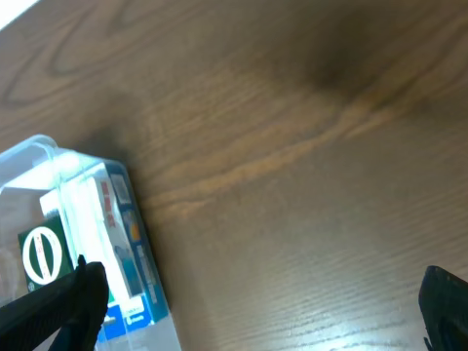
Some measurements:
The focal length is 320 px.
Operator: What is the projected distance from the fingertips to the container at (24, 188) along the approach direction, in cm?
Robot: 22 centimeters.
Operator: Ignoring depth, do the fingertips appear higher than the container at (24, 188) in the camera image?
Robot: No.
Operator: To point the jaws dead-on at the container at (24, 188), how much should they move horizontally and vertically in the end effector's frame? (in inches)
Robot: Left 10 inches; down 3 inches.
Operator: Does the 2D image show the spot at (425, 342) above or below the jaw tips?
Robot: Below.
